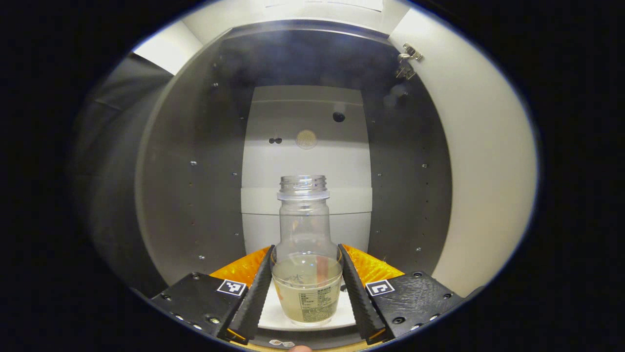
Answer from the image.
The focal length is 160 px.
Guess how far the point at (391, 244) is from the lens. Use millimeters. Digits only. 275
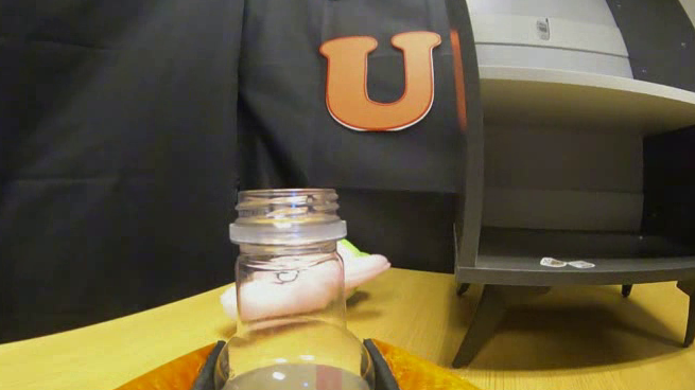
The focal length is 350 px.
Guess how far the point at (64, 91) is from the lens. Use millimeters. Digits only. 526
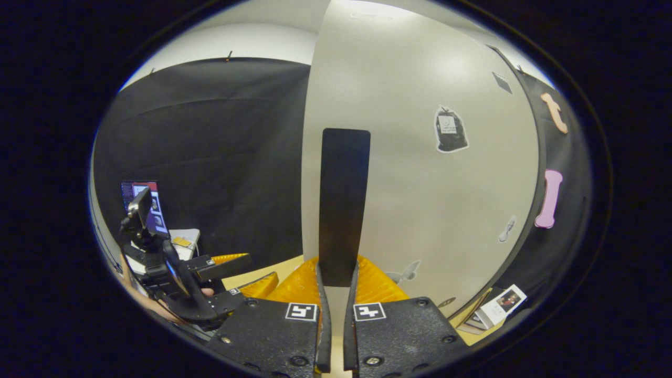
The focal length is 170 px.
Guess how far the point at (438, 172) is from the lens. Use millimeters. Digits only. 138
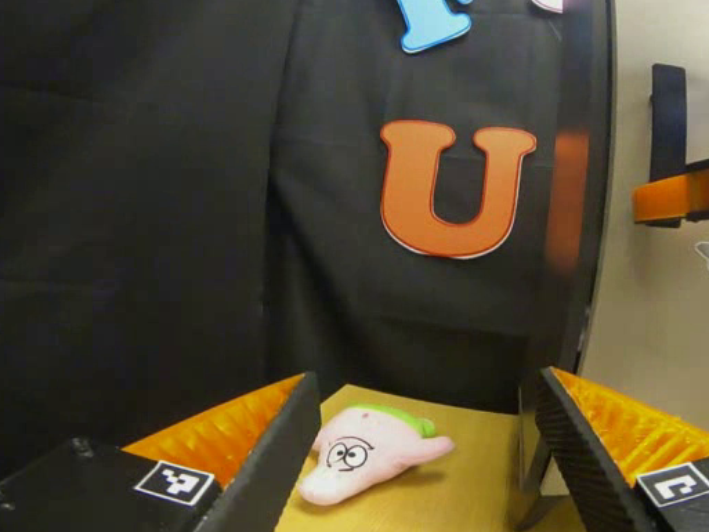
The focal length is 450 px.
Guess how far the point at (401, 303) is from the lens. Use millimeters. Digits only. 908
